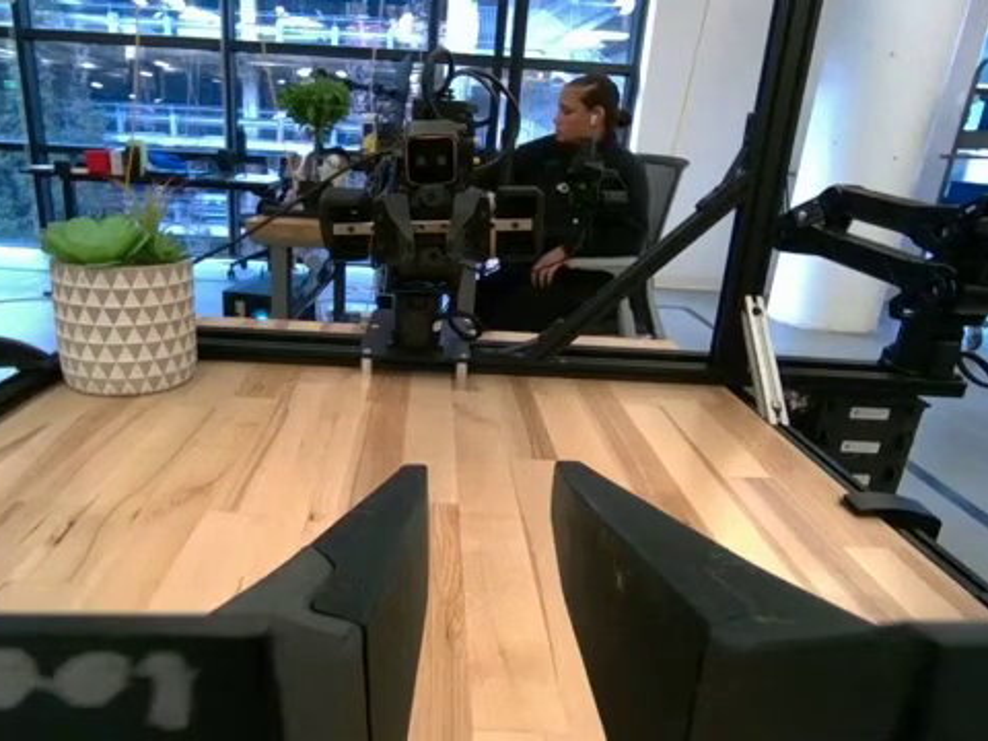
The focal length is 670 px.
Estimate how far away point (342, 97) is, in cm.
228.4
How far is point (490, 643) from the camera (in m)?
0.354
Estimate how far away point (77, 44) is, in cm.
377.9
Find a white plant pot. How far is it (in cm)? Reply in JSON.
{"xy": [124, 307], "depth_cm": 62.7}
